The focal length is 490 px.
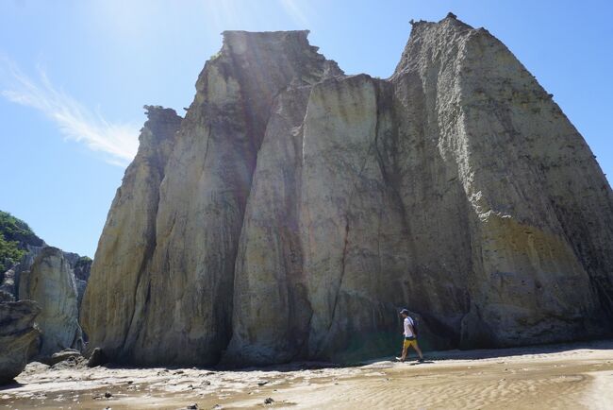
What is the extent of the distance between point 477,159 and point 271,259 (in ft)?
27.6

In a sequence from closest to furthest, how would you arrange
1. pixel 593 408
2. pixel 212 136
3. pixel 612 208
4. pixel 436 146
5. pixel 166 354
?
pixel 593 408
pixel 612 208
pixel 436 146
pixel 166 354
pixel 212 136

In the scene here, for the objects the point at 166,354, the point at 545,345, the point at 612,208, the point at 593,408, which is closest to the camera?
the point at 593,408

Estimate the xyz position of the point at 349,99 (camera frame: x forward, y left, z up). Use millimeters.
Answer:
(19797, -1730, 4240)

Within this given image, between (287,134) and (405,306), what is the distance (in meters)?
9.09

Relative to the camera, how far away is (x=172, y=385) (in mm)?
11547

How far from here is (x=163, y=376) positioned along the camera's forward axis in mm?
14641

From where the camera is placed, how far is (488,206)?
1384 cm

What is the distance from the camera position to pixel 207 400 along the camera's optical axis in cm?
827

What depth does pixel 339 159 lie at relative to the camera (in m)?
18.9

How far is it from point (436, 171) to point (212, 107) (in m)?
12.9

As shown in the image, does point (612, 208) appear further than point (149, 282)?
No

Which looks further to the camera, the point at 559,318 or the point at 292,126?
the point at 292,126

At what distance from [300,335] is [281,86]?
13.8 meters

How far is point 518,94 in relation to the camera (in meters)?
16.2

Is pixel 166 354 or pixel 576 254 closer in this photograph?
pixel 576 254

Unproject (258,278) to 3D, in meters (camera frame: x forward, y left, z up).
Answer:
(18.58, 1.80, -2.77)

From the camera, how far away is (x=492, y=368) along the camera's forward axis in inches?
342

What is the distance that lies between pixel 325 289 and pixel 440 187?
207 inches

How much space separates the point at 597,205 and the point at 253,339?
12.0m

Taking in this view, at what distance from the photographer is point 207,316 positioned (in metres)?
20.1

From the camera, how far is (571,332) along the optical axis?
1215cm

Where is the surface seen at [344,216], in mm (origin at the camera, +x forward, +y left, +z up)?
(17828, -1387, -428)
